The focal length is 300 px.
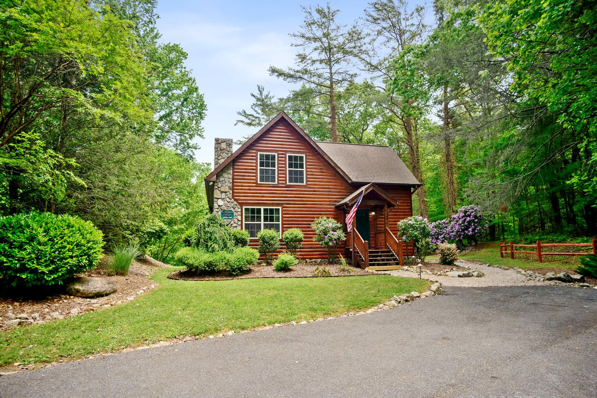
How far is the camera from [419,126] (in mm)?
30453

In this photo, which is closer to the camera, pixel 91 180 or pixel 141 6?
pixel 91 180

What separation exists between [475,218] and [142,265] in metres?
21.1

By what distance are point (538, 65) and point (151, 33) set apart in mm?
22139

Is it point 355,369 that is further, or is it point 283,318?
point 283,318

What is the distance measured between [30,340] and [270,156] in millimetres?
12115

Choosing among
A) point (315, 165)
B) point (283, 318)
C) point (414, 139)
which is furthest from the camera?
point (414, 139)

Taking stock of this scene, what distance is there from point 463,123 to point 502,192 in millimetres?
5015

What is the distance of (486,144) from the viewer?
60.2ft

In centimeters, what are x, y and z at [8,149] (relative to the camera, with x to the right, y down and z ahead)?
(-777, -133, 809)

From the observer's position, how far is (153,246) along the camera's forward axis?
23.8 meters

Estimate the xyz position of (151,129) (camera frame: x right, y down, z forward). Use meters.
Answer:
(-8.20, -3.88, 16.78)

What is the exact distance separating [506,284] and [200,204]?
84.3ft

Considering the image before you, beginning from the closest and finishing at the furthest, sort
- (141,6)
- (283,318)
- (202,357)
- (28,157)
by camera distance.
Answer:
1. (202,357)
2. (283,318)
3. (28,157)
4. (141,6)

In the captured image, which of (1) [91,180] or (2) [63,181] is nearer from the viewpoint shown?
(2) [63,181]

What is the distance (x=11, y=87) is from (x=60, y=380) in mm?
9889

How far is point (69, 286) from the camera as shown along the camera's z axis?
7.31 m

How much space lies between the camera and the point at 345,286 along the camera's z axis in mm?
8797

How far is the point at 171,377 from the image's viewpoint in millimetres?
3492

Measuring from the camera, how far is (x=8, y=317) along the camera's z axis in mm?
5578

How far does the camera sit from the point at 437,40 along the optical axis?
55.5 ft

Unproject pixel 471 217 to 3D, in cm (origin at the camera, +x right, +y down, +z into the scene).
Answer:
(1187, 127, 2075)

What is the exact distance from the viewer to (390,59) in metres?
23.9
